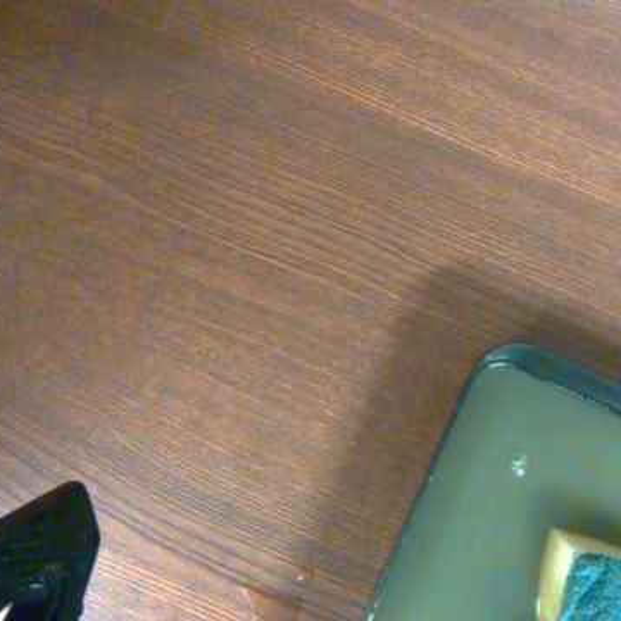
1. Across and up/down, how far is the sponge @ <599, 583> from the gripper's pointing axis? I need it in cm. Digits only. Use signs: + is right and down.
[10.5, 15.5]
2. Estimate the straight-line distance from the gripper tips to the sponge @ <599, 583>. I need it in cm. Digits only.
21.5
